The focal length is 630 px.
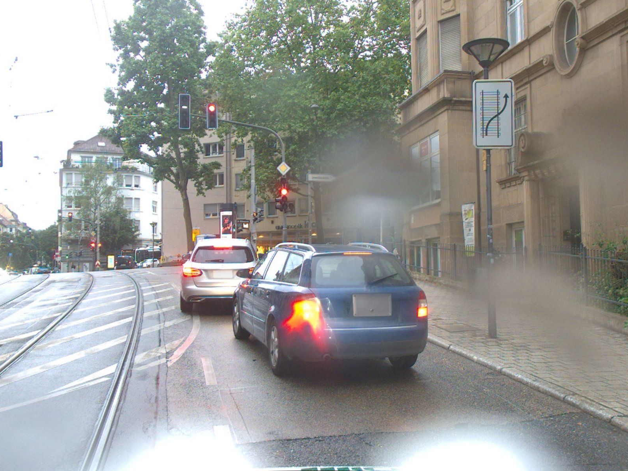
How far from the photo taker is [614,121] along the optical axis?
44.2 feet

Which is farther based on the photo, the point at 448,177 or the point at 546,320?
the point at 448,177

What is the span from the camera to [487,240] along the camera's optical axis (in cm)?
1912

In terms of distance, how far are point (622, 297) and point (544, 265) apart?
323 cm

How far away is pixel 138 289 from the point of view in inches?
736

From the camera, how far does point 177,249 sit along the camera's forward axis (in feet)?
217

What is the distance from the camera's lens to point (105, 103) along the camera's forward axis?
56.2 m

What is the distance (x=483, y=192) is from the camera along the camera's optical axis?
1925cm

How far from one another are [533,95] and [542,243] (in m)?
3.82

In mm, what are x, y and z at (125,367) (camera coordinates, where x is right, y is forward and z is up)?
(-2252, 7581, -1506)

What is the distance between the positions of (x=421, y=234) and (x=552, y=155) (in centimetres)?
666

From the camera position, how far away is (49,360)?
26.6ft

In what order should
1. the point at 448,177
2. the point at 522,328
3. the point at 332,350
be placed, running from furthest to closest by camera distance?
the point at 448,177
the point at 522,328
the point at 332,350

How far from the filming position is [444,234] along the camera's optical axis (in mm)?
19544

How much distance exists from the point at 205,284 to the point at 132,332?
2433 millimetres

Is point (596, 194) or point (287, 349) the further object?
point (596, 194)

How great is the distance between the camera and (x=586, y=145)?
43.5 ft

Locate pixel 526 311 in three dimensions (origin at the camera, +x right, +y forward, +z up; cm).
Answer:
(408, 1218, -139)

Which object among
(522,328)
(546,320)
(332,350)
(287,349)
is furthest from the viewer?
(546,320)

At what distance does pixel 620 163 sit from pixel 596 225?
7.06 ft

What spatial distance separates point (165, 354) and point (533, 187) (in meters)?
10.6

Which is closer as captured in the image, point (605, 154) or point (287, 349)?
point (287, 349)

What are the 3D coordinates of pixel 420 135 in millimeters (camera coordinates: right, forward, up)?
(3616, 21552, 3242)
